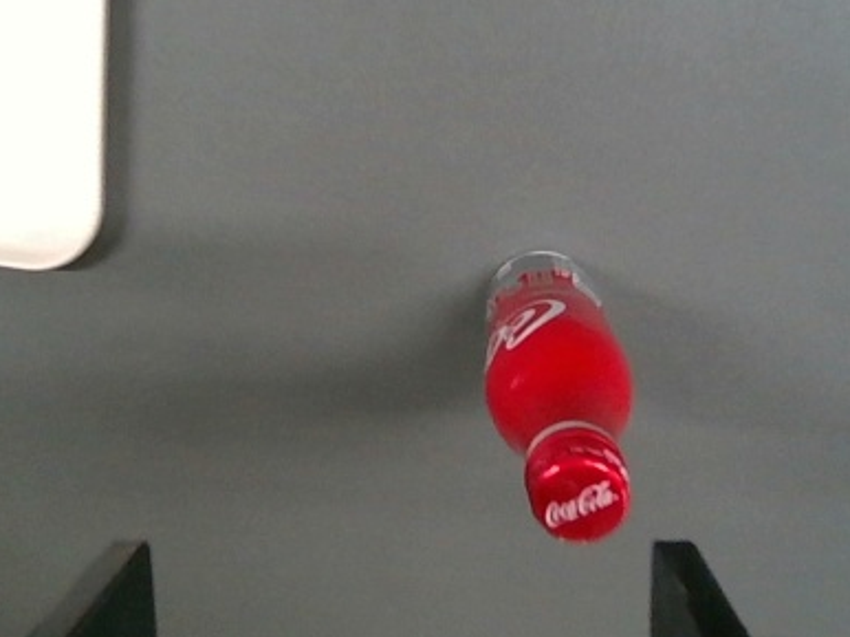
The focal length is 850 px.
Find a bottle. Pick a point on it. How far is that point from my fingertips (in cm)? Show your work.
Where the fingertips would meet: pixel (393, 557), depth ≈ 15.5 cm
Bottle: pixel (556, 362), depth ≈ 26.4 cm
Forward = object depth - fingertip depth = 26.4 - 15.5 = 10.9 cm
Right of the fingertips ≈ 4.4 cm
Down from the fingertips ≈ -2.3 cm
Distance = √(forward² + right² + down²) = √(10.9² + 4.4² + (-2.3)²) = 12.0 cm
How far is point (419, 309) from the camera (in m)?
0.408
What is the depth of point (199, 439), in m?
0.427
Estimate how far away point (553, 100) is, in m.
0.383
